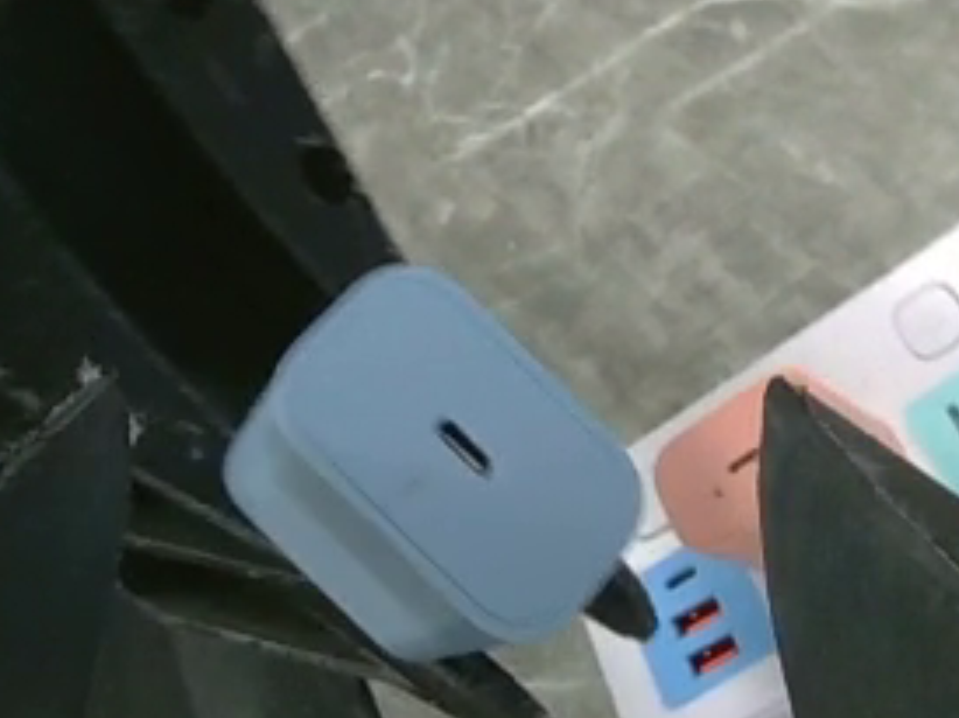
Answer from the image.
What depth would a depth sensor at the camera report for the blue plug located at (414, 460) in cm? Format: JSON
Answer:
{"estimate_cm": 15.2}
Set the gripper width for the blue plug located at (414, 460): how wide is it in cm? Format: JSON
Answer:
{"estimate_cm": 4.4}
